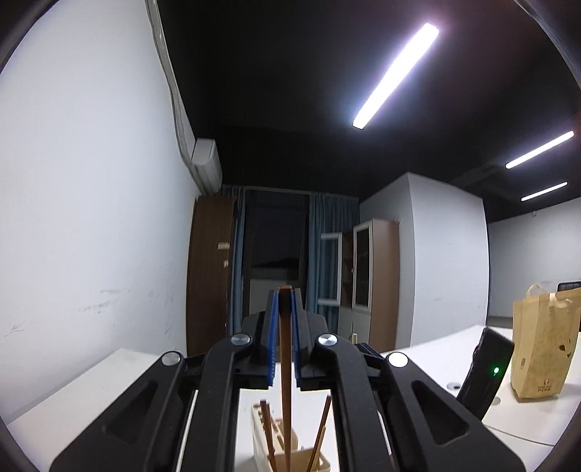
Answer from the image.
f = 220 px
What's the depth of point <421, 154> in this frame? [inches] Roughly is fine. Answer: 91 in
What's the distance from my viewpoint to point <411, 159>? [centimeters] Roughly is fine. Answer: 241 cm
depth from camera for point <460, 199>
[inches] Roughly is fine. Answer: 93 in
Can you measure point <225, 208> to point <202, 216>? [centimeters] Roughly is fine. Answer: 28 cm
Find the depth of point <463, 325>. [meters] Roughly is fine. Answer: 2.09 m
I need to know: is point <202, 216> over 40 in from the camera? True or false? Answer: true
